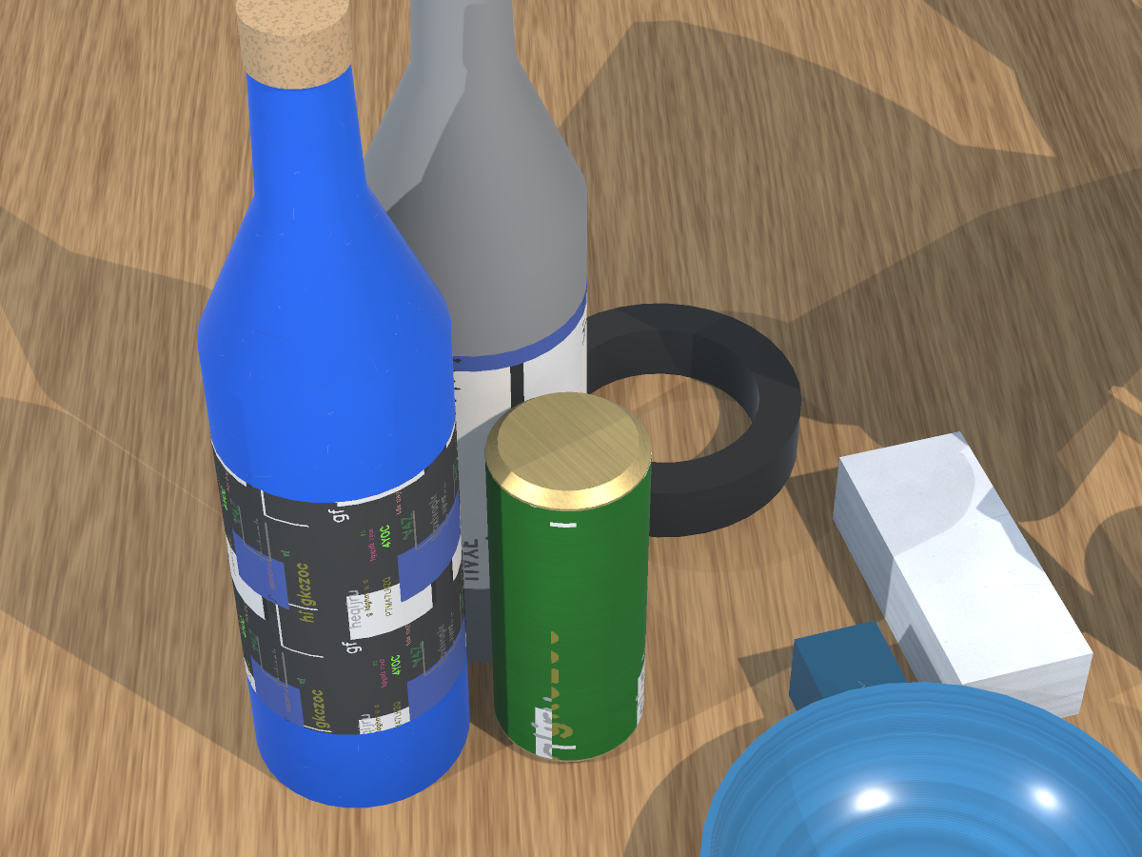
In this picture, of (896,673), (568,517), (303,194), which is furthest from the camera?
(896,673)

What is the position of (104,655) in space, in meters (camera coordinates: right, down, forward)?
(-0.170, 0.083, 0.854)

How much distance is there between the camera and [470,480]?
78.6 cm

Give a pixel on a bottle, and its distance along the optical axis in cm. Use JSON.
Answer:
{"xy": [334, 441], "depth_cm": 68.3}

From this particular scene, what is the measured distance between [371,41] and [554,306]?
1.389 feet

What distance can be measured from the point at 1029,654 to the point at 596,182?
0.342 m

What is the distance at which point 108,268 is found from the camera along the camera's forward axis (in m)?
1.012

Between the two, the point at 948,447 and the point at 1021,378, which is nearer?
the point at 948,447

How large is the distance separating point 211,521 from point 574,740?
7.26 inches

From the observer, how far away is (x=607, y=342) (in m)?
0.942

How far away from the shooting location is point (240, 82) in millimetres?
1110

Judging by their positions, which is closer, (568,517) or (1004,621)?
(568,517)

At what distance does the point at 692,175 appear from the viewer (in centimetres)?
105.8

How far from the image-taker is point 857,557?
2.898 feet

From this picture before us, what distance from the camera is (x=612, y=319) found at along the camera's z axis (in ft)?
3.120

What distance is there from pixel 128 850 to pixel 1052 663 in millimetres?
322

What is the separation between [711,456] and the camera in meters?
0.894

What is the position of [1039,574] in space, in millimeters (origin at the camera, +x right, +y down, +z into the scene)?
(168, 52, 838)

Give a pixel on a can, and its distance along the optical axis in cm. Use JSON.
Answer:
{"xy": [568, 573], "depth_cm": 74.7}
